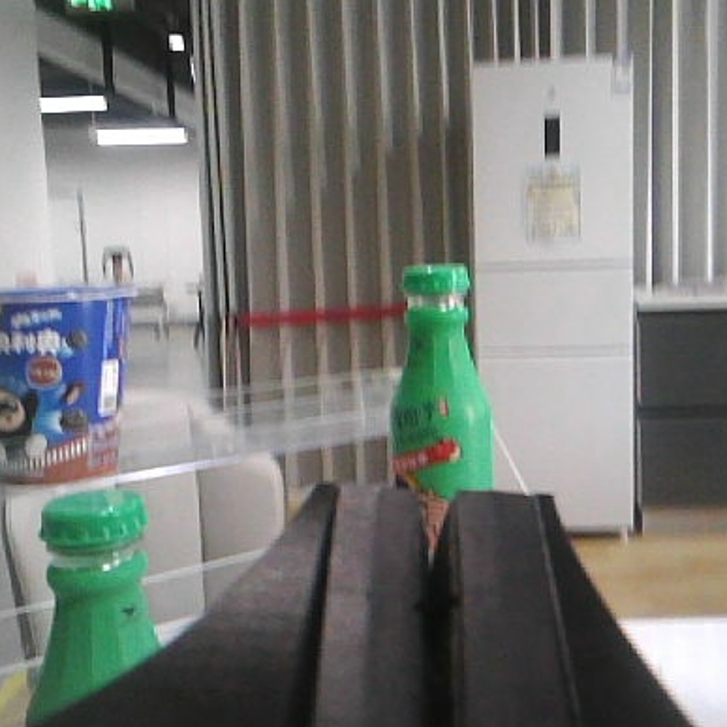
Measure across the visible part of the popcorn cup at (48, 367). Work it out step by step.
True size ≈ 10.4 cm
Endpoints: (45, 289), (53, 481)
Apparent size = √((53 − 45)² + (481 − 289)²) = 192 px
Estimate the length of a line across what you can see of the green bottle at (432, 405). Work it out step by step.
True size ≈ 6.1 cm
Endpoints: (393, 408), (489, 403)
Apparent size = √((489 − 393)² + (408 − 403)²) = 96 px
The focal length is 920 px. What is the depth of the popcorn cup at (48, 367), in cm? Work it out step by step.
Distance from the camera = focal length × true size ÷ apparent size = 920 × 10.4 ÷ 192 = 49.8 cm
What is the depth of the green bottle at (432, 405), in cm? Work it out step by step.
Distance from the camera = focal length × true size ÷ apparent size = 920 × 6.1 ÷ 96 = 58.5 cm
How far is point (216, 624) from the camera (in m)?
0.082
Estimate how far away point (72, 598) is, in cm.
38.6
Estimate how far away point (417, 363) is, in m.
0.572
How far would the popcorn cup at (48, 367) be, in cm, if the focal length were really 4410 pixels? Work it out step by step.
Distance from the camera = focal length × true size ÷ apparent size = 4410 × 10.4 ÷ 192 = 238.9 cm
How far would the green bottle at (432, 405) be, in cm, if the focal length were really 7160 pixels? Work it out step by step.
Distance from the camera = focal length × true size ÷ apparent size = 7160 × 6.1 ÷ 96 = 455.0 cm
